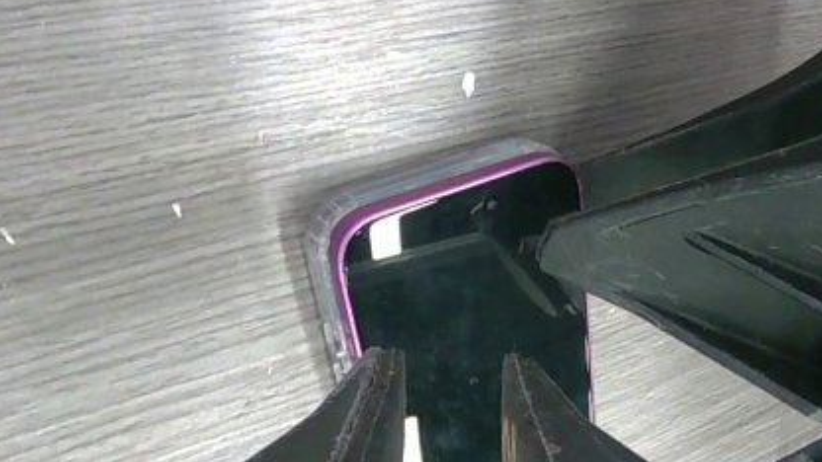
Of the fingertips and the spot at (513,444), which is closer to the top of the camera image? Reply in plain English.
The fingertips are closer to the top edge than the spot at (513,444).
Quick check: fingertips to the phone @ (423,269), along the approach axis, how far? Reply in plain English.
Approximately 1.8 in.
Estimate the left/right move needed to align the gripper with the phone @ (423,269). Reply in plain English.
Probably 0.3 in to the left.
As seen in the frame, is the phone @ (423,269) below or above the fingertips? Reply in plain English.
In the frame, the phone @ (423,269) is above the fingertips.
